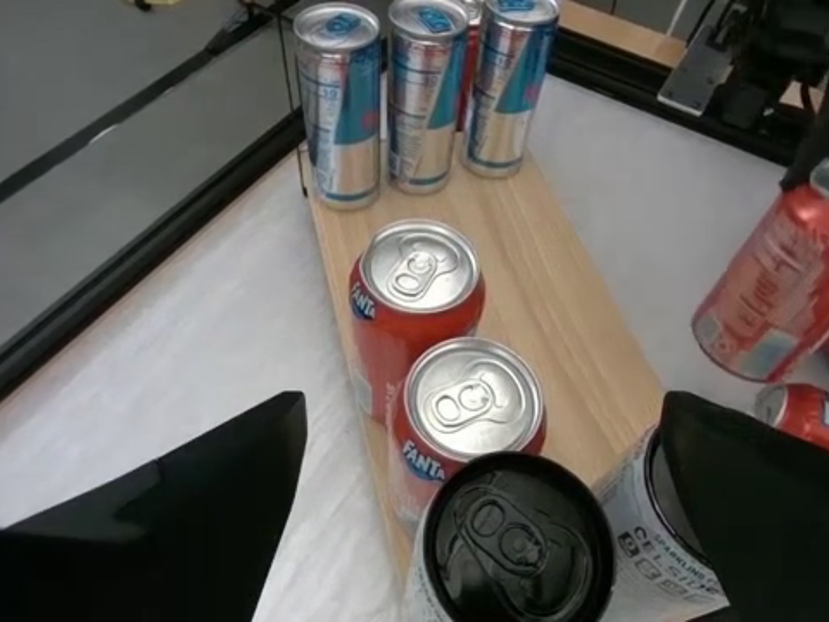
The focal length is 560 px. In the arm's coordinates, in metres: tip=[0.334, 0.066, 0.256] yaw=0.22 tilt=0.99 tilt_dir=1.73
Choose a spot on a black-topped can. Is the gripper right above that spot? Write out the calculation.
Black-topped can: pixel (513, 560)
Going straight down, the gripper lands at: (443, 512)
Offset right in the picture ≈ 0.019 m
Offset up in the picture ≈ -0.012 m
Picture right, in the arm's axes = (cos(yaw), sin(yaw)) = (cos(0.22), sin(0.22)) = (0.976, 0.218)
Picture up, in the arm's axes = (-sin(yaw), cos(yaw)) = (-0.218, 0.976)
Move = offset right × picture right + offset up × picture up = 0.019 × (0.976, 0.218) + (-0.012) × (-0.218, 0.976) = (0.021, -0.008) m
New position = tip + move = (0.334, 0.066) + (0.021, -0.008) = (0.355, 0.058) m
Distance to move = √(0.021² + (-0.008)²) = 0.022 m
Lined up (within 0.02 m)? 0.022 ≥ 0.02, so no
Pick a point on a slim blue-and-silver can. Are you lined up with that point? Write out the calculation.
Slim blue-and-silver can: pixel (337, 28)
Going straight down, the gripper lands at: (443, 512)
Offset right in the picture ≈ -0.060 m
Offset up in the picture ≈ 0.289 m
Picture right, in the arm's axes = (cos(yaw), sin(yaw)) = (cos(0.22), sin(0.22)) = (0.976, 0.218)
Picture up, in the arm's axes = (-sin(yaw), cos(yaw)) = (-0.218, 0.976)
Move = offset right × picture right + offset up × picture up = -0.060 × (0.976, 0.218) + 0.289 × (-0.218, 0.976) = (-0.122, 0.269) m
New position = tip + move = (0.334, 0.066) + (-0.122, 0.269) = (0.212, 0.335) m
Distance to move = √((-0.122)² + 0.269²) = 0.295 m
Lined up (within 0.02 m)? 0.295 ≥ 0.02, so no
